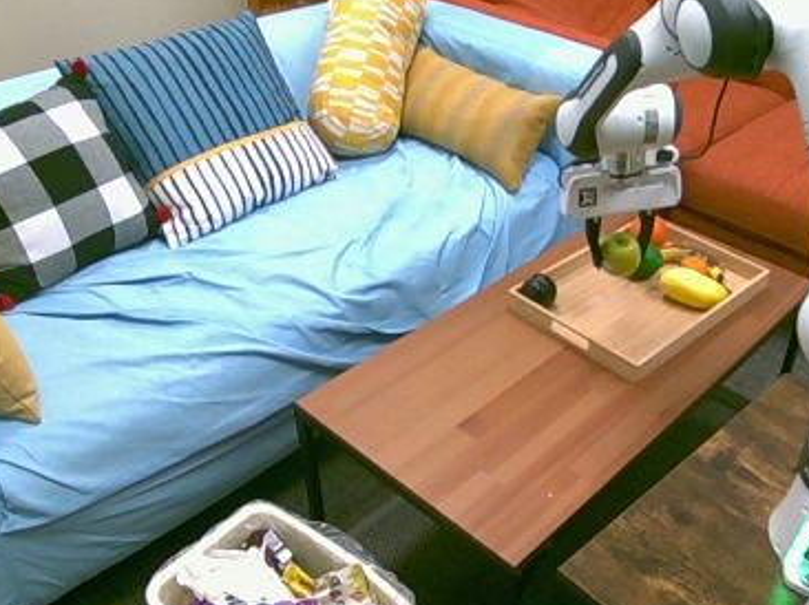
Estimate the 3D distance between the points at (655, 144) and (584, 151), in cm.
11.0
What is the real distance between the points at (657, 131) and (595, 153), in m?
0.093
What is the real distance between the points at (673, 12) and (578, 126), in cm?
23.7
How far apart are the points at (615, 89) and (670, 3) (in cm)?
13.4
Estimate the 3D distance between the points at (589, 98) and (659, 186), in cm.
29.0
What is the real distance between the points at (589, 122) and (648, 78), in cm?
12.8
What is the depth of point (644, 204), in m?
1.428
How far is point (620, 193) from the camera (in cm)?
140.9
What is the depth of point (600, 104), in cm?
116.4
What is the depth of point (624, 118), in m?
1.232
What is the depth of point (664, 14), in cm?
104.4
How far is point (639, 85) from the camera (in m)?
1.108
